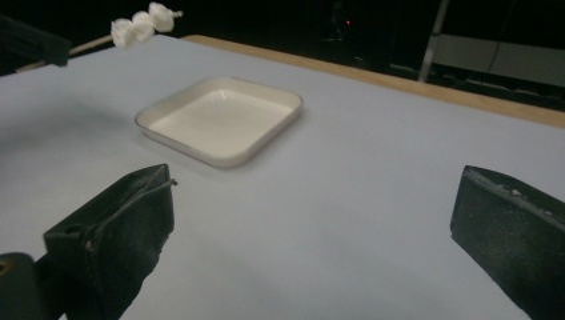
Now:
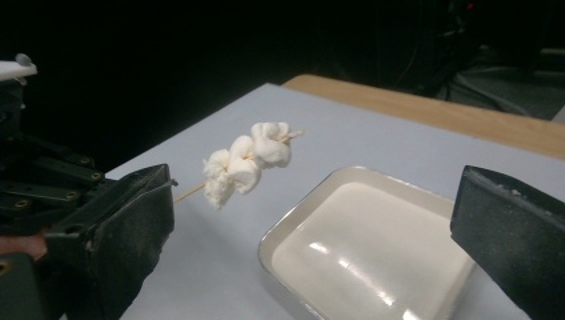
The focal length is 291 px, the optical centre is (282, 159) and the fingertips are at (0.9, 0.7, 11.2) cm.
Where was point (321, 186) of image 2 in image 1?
[194, 87]
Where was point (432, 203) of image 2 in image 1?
[285, 99]
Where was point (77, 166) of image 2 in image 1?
out of view
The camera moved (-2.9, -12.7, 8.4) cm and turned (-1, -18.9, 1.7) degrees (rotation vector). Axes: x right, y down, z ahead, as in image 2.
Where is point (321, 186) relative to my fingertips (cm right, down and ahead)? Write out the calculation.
In image 1: (194, 87)
Lens distortion: small
Without the rotation = (194, 87) rotated by (1, 18.9, -1.7) degrees = (290, 86)
Parallax in y = 86 − 186 = -100 px
Pixels from centre = 86 − 159 = -73 px
Depth = (focal length × move down − pixels from centre × move ahead) / parallax = (291 × (-12.7) − (-73) × 8.4) / (-100) = (-3695.7 − (-613.2)) / (-100) = -3082.5 / (-100) = 30.8 cm
Right of the camera = (x − centre x) × depth / focal length = (321 − 282) × 30.8 / 291 = 4.1 cm
Down from the camera = (y − centre y) × depth / focal length = (186 − 159) × 30.8 / 291 = 2.9 cm
Offset = (right, down, depth) − fingertips = (4.1, 2.9, 30.8) − (0.9, 0.7, 11.2) = (3.2, 2.2, 19.6) cm
Would closing now pinch that exact spot? no
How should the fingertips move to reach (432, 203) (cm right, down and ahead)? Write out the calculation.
In image 1: (285, 99)
Lens distortion: small
Without the rotation = (285, 99) rotated by (1, 18.9, -1.7) degrees = (383, 88)
Parallax in y = 88 − 203 = -115 px
Pixels from centre = 88 − 159 = -71 px
Depth = (focal length × move down − pixels from centre × move ahead) / parallax = (291 × (-12.7) − (-71) × 8.4) / (-115) = (-3695.7 − (-596.4)) / (-115) = -3099.3 / (-115) = 27.0 cm
Right of the camera ≈ 14.1 cm
Down from the camera ≈ 4.1 cm
Offset = (right, down, depth) − fingertips = (14.1, 4.1, 27.0) − (0.9, 0.7, 11.2) = (13.2, 3.4, 15.8) cm
Would closing now pinch that exact spot? no
